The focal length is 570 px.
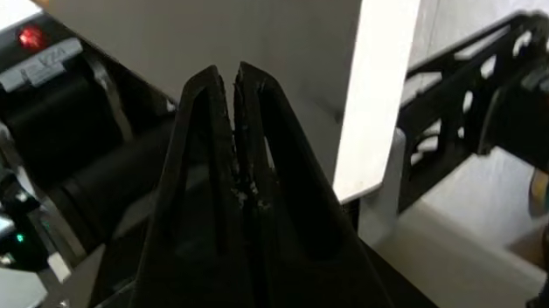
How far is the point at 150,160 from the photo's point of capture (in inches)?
20.61

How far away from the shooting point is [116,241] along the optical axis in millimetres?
485

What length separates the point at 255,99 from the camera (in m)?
0.127

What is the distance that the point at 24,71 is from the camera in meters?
0.611

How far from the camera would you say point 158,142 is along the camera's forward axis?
0.531 m
